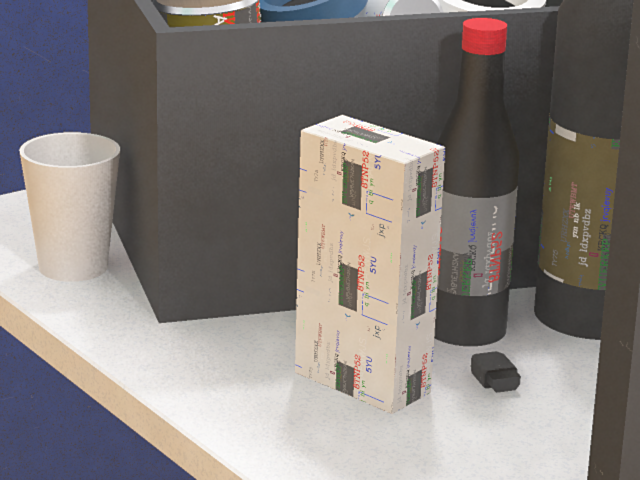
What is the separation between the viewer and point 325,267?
4.053 feet

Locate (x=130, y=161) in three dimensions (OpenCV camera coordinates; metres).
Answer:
(-0.144, -0.060, 1.411)

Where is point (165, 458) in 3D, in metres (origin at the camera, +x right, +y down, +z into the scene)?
(-0.174, 0.246, 2.083)

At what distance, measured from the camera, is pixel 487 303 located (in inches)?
51.95

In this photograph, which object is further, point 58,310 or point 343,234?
point 58,310

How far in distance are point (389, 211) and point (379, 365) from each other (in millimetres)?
111

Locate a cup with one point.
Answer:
(71, 202)

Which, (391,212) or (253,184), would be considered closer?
(391,212)

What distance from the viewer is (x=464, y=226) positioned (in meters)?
1.294

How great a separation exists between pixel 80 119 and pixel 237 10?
0.471m

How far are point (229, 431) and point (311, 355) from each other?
0.093 m

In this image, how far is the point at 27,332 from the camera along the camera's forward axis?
1367 millimetres

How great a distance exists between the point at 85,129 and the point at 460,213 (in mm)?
674

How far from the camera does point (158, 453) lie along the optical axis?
2.074m

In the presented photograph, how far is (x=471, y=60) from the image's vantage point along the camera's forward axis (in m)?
1.265

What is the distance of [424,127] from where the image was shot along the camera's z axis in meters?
1.348

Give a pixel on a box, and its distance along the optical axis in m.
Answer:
[368,261], 1.208 m

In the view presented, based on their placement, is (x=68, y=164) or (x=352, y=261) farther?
(x=68, y=164)

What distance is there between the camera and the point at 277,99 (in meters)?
1.308
